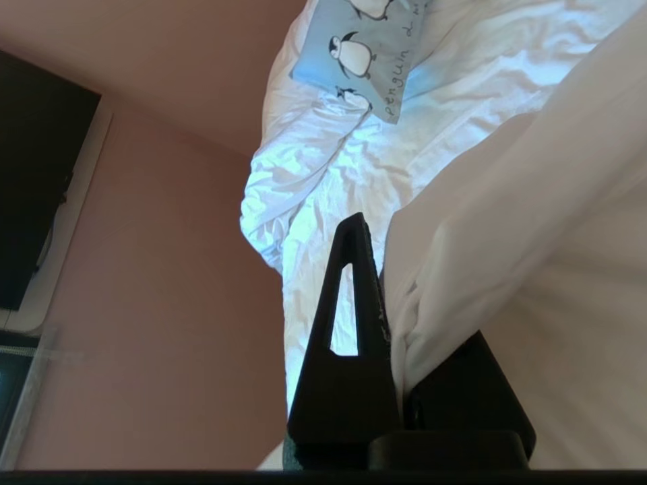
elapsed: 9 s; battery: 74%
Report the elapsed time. 9 s
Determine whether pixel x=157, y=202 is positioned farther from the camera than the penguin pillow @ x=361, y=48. Yes
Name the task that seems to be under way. Handling or arranging bedding
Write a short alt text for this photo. A gripper holds white fabric over a bed with a penguin pillow on it.
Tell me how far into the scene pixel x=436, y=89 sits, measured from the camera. Approx. 0.96 metres
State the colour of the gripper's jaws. The gripper's jaws are black.
